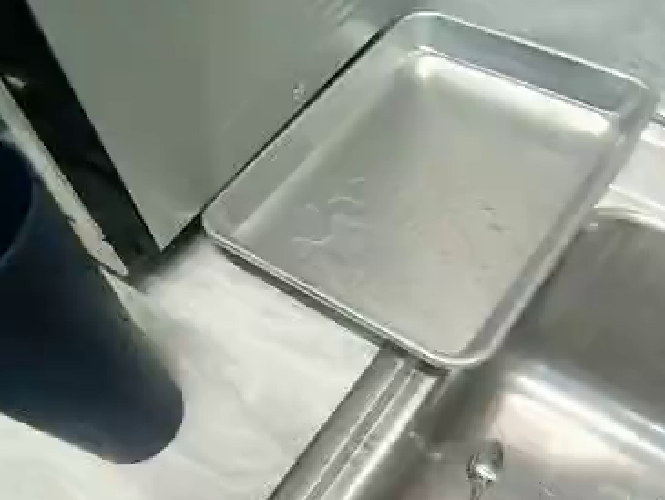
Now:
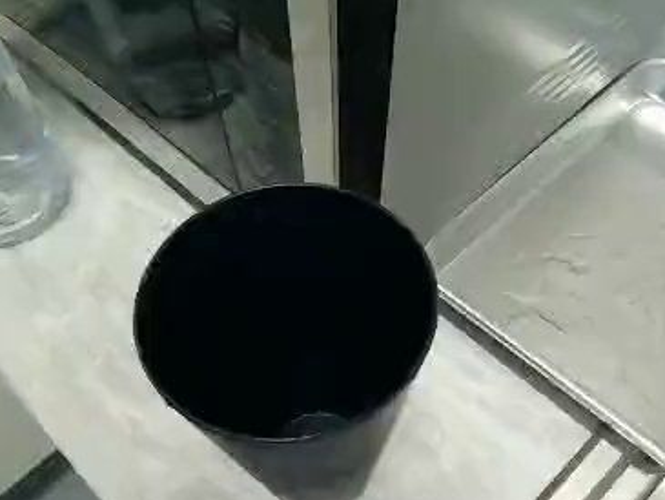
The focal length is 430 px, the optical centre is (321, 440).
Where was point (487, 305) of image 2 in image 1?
[281, 253]
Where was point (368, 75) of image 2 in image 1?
[22, 43]
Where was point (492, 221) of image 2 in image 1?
[282, 178]
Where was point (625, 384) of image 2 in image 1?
[404, 300]
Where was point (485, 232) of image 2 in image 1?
[277, 189]
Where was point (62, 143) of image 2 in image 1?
out of view
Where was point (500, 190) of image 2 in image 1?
[280, 149]
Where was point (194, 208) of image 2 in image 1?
hidden
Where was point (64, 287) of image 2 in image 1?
out of view
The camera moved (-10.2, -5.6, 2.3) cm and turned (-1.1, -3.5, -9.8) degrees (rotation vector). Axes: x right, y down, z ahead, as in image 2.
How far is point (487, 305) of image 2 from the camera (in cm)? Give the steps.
Same point in image 1: (281, 253)
Lens distortion: small
With the camera's turn undone = (281, 253) rotated by (1.1, 3.5, 9.8) degrees = (340, 242)
Parallax in x = 340 - 487 = -147 px
Pixels from centre = 340 - 321 = 19 px
Depth = (focal length * move right - pixels from centre * move ahead) / parallax = (430 * (-10.2) - 19 * 2.3) / (-147) = (-4386 - 43.7) / (-147) = -4429.7 / (-147) = 30.1 cm
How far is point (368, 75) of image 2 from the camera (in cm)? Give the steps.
Same point in image 1: (22, 43)
Lens distortion: too large to triangulate
Depth ~ 15.5 cm
